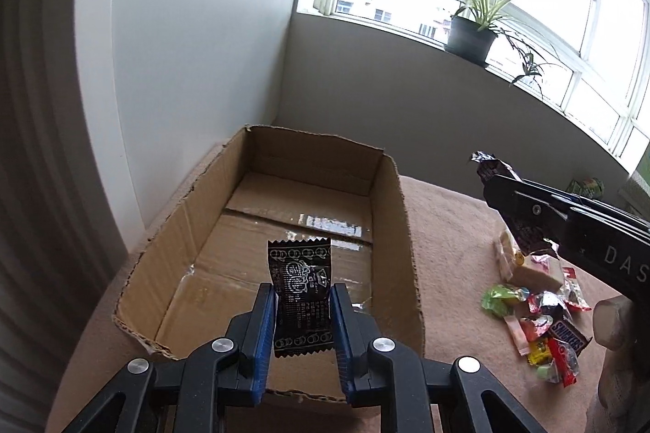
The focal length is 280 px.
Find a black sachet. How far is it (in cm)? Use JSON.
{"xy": [302, 281], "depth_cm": 11.9}
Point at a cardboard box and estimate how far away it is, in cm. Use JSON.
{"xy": [263, 208], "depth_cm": 29.0}
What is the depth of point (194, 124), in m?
0.321
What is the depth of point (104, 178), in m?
0.173
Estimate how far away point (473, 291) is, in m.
0.254
